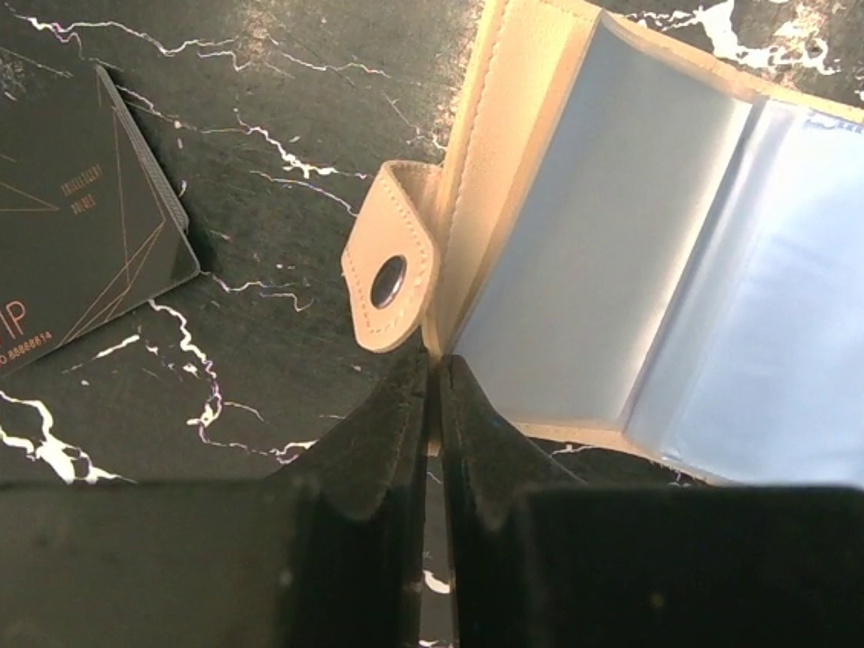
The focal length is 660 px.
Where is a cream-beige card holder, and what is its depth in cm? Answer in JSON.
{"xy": [736, 274], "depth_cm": 16.7}
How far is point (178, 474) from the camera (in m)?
0.21
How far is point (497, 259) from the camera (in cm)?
14.4
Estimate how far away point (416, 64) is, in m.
0.18
